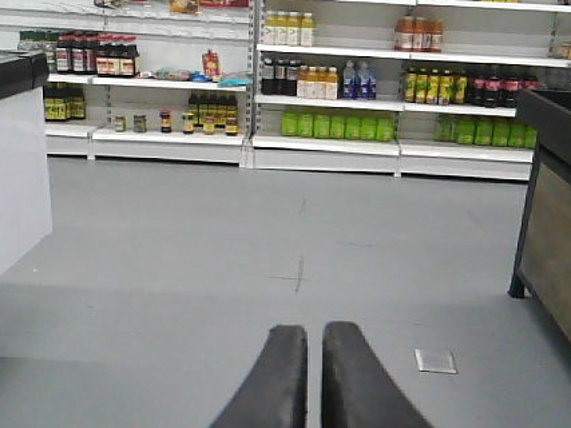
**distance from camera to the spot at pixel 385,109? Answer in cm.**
The camera is 390.1 cm from the spot at pixel 385,109.

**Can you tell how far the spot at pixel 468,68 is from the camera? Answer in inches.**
157.6 in.

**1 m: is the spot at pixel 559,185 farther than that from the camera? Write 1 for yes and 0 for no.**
1

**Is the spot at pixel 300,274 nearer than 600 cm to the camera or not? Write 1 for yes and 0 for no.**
1

